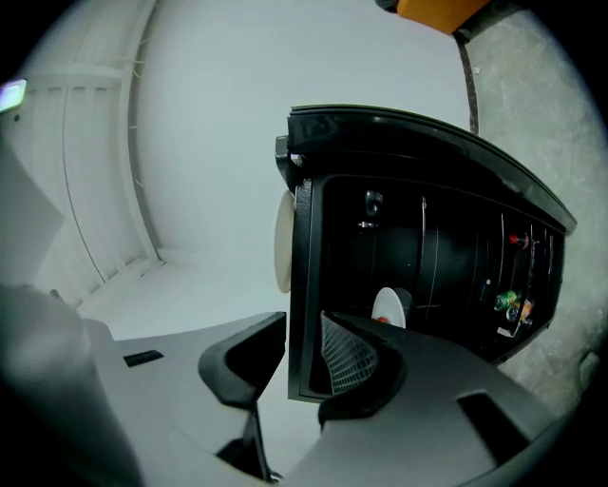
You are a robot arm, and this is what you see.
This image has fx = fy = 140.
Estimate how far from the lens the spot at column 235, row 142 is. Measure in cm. 64.1
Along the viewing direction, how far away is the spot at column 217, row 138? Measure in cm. 63.6
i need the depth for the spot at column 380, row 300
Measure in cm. 27.8
